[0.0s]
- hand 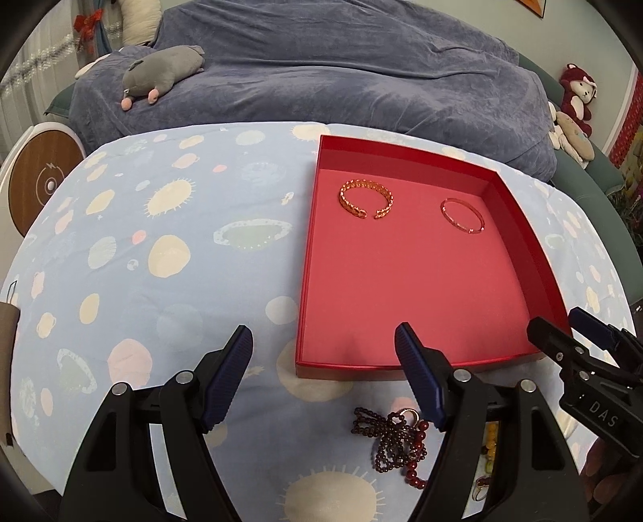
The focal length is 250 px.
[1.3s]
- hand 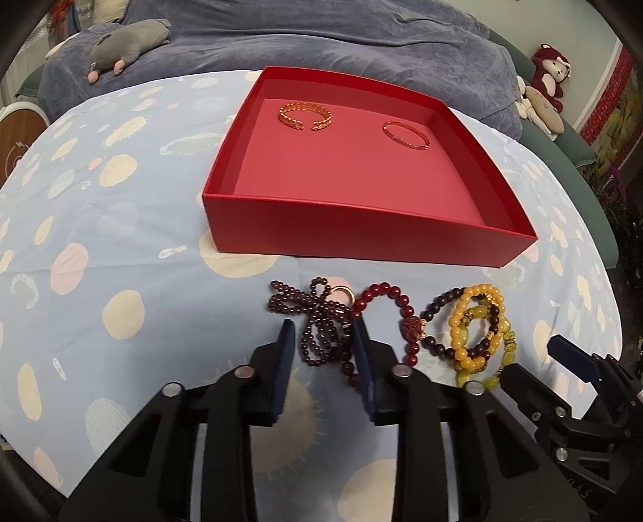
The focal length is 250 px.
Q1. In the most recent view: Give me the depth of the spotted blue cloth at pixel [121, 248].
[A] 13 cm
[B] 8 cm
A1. [A] 13 cm

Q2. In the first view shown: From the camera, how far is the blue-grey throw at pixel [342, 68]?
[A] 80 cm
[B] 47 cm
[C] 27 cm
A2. [A] 80 cm

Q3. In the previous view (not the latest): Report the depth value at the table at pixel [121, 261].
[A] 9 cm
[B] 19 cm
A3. [B] 19 cm

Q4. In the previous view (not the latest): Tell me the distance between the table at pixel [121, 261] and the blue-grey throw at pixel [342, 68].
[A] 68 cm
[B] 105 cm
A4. [B] 105 cm

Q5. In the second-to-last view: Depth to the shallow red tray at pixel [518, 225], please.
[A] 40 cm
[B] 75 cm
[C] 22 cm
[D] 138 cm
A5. [C] 22 cm

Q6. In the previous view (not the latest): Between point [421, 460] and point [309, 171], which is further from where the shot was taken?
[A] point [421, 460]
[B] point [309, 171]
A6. [B] point [309, 171]

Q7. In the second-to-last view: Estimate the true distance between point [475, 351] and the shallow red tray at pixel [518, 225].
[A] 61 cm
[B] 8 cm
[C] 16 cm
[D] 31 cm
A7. [C] 16 cm

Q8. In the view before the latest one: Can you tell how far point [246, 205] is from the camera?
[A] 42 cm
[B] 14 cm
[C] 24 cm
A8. [C] 24 cm

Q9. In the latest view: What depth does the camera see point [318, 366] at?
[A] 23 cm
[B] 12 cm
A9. [B] 12 cm

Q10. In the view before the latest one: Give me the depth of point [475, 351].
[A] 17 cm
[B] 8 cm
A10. [A] 17 cm

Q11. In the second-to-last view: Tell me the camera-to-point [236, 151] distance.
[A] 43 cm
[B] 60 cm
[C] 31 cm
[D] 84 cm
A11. [C] 31 cm

